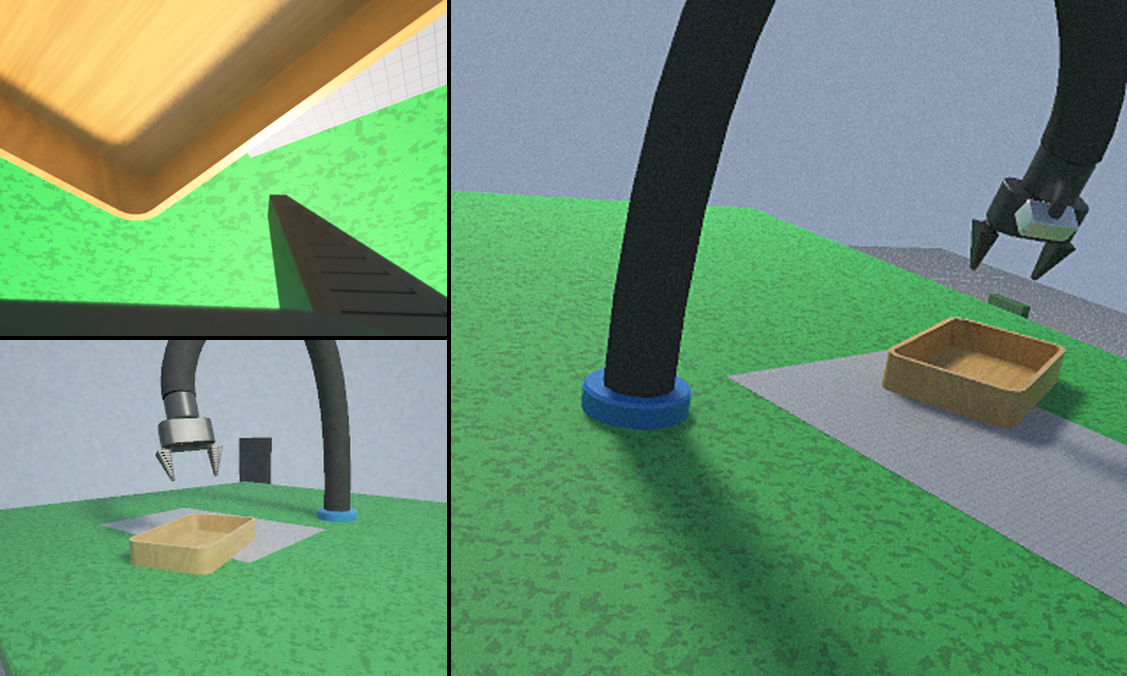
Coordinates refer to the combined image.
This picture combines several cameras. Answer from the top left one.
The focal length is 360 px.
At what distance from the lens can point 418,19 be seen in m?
0.149

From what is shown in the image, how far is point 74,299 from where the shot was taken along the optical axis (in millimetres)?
389

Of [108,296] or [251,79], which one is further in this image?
[108,296]

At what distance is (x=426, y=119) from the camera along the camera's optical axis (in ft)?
0.772

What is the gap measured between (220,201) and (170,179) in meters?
0.065

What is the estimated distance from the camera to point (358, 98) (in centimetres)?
22.0

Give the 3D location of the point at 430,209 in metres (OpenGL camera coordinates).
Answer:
(0.168, -0.033, -0.301)

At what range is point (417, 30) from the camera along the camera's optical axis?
0.499 ft

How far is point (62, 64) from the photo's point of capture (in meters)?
0.193

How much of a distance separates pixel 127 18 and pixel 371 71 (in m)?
0.135

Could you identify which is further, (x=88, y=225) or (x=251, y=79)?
(x=88, y=225)

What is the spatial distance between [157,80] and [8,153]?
0.088 m

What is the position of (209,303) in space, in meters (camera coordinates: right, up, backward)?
(-0.016, -0.152, -0.408)

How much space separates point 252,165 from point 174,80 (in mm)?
86

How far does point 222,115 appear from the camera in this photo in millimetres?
221

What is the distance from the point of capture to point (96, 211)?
28.6 cm
